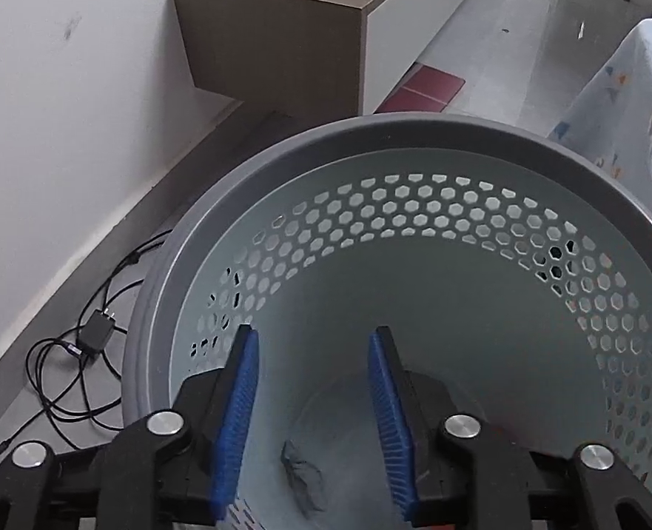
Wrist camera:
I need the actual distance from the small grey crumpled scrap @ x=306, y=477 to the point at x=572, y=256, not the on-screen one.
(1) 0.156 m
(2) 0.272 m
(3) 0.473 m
2
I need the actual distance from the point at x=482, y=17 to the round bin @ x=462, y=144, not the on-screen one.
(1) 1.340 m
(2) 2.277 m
1
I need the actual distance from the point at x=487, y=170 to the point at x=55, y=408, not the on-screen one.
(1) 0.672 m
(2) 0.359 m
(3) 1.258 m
1
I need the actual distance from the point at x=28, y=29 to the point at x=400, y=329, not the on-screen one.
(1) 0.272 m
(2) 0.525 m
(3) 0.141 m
2
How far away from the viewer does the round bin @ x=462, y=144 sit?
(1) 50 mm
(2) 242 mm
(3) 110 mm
2
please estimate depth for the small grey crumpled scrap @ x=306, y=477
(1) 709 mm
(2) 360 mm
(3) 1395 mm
2
